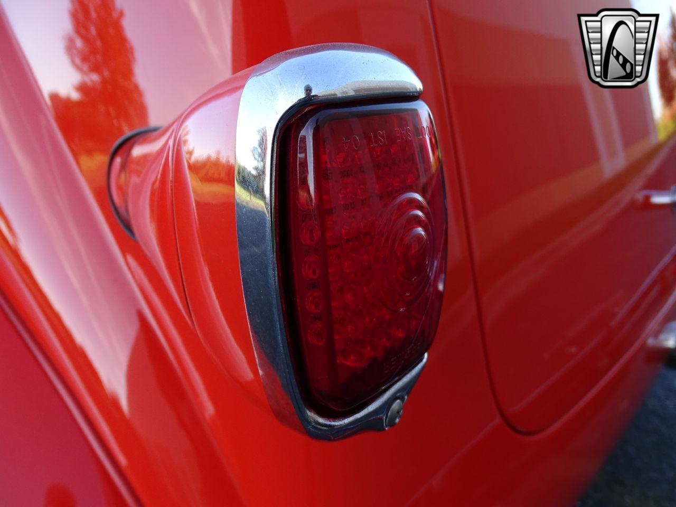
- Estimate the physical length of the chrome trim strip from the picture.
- 13.2 cm
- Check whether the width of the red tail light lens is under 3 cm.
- Nope
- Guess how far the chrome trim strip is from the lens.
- 33.8 cm
